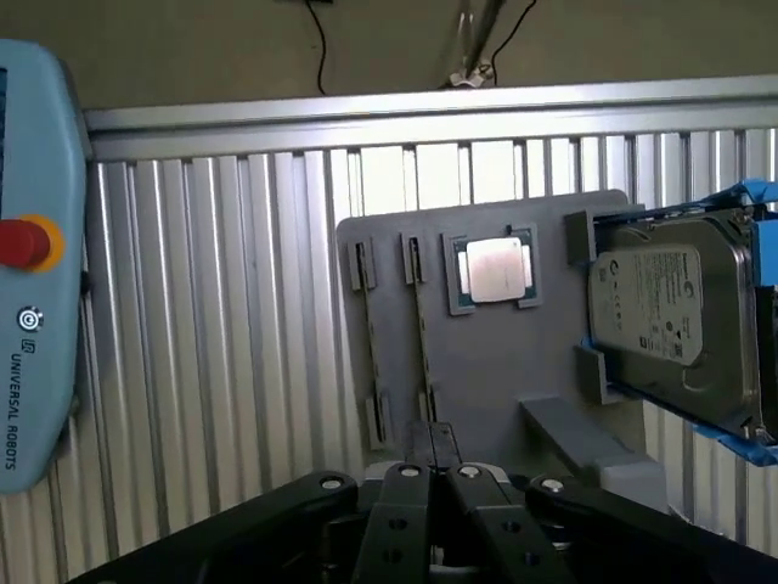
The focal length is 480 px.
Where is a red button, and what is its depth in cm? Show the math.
Pixel: (26, 243)
Endpoints: (25, 220), (25, 268)
Span in pixels = 268 - 220 = 48 px
Actual span: about 2.9 cm
Depth = focal length * actual span / span in pixels = 480 * 2.9 / 48 = 29.0 cm
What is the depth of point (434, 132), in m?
0.343
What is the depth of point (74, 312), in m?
0.313
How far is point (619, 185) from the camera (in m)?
0.346
